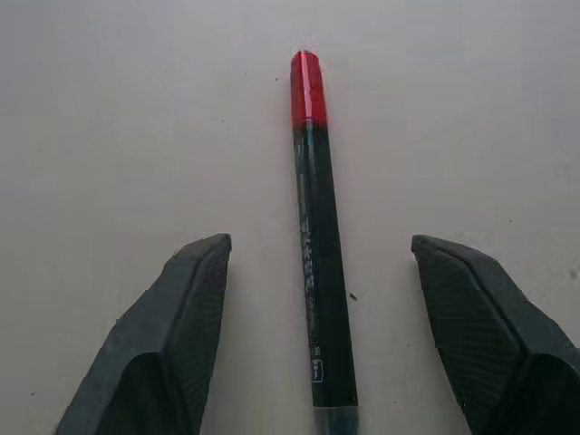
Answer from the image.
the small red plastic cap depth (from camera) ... 0.116 meters.
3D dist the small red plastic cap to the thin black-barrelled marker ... 0.058 meters.
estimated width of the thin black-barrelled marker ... 0.011 meters.
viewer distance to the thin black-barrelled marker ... 0.096 meters.
